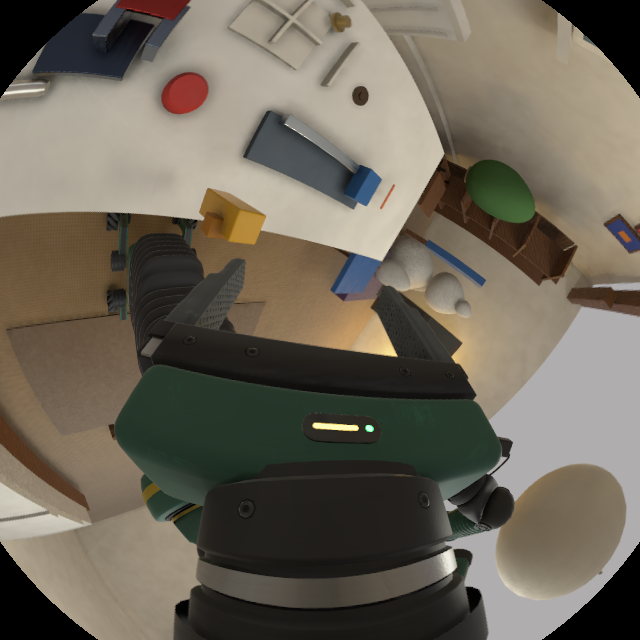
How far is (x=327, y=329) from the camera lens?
3349mm

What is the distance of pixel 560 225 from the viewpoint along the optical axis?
169.5cm

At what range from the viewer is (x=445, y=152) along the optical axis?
2.279 meters

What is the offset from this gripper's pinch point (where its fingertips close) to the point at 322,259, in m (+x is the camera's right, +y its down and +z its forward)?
(0.029, -0.545, 1.987)

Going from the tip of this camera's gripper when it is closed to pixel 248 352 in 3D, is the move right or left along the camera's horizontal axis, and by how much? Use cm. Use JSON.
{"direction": "left", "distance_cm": 1.6}

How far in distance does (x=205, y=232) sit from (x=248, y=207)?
0.051m

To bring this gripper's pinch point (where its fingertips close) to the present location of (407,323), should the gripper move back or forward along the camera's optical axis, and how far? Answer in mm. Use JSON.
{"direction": "back", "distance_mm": 47}

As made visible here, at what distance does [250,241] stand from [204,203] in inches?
3.53

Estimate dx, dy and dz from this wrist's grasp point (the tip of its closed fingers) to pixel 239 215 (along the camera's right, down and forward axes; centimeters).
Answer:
(-7.0, -6.9, 1.0)

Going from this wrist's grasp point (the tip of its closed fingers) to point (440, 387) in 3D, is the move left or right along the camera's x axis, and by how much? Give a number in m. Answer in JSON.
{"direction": "right", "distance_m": 0.046}

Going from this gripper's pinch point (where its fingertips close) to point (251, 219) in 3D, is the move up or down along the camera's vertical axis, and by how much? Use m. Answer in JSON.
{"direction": "up", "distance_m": 0.069}

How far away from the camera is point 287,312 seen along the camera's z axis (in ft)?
7.702

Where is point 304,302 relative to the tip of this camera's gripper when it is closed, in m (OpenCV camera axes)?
(-0.157, -0.156, 2.267)

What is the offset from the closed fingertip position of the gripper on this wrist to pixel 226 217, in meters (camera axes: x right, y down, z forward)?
(-0.087, -0.073, 0.020)

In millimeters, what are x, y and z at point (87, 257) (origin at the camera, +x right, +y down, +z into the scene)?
(-1140, -306, 716)

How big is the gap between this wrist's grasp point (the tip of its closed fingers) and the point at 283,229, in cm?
33.8

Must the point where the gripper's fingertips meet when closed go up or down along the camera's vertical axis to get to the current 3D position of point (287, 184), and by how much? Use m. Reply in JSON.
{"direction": "up", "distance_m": 0.232}

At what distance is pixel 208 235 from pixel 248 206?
2.05 inches

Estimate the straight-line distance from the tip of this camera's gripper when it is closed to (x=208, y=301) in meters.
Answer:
0.093

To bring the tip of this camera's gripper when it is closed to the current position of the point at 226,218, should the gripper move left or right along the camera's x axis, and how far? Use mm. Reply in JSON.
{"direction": "left", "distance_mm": 87}
